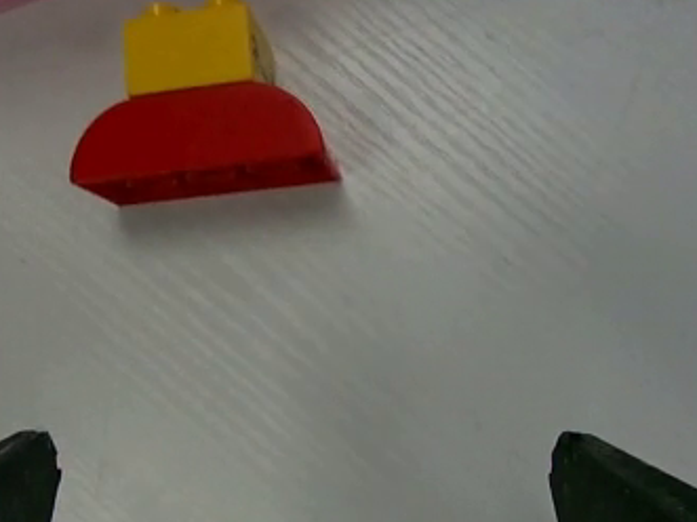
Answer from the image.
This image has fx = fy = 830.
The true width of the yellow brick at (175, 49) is 18 mm.
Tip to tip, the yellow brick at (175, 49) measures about 33 mm.
